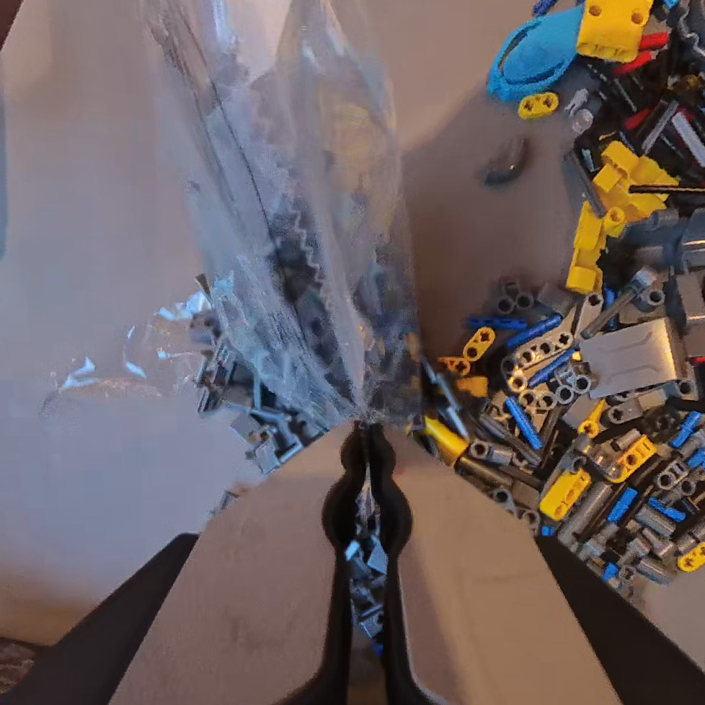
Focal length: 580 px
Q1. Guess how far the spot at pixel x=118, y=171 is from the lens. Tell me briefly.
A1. The range from the camera to the spot at pixel x=118, y=171 is 27.5 cm.

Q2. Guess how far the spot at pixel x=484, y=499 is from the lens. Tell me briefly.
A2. The range from the camera to the spot at pixel x=484, y=499 is 10.0 cm.

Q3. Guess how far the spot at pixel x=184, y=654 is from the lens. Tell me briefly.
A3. The range from the camera to the spot at pixel x=184, y=654 is 6.9 cm.

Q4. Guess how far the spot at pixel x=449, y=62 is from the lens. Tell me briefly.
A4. The range from the camera to the spot at pixel x=449, y=62 is 27.4 cm.

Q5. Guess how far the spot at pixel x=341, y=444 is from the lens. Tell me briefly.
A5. The range from the camera to the spot at pixel x=341, y=444 is 11.8 cm.

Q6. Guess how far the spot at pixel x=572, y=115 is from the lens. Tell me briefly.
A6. The range from the camera to the spot at pixel x=572, y=115 is 26.3 cm.

